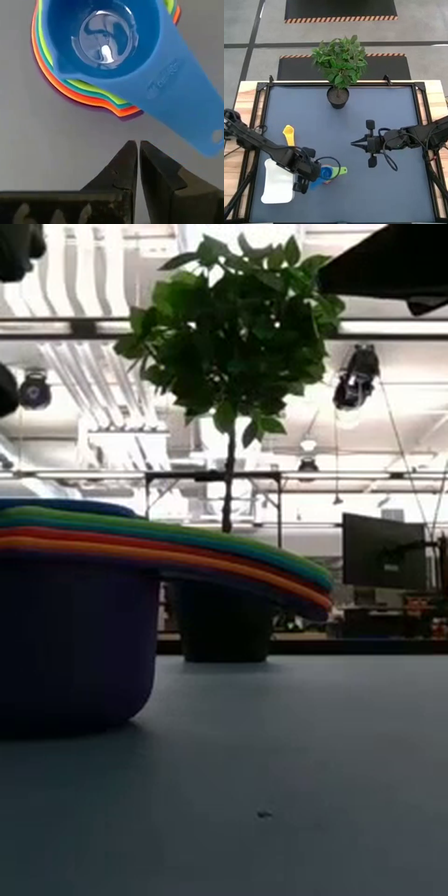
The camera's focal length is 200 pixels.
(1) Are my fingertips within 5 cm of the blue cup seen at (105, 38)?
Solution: no
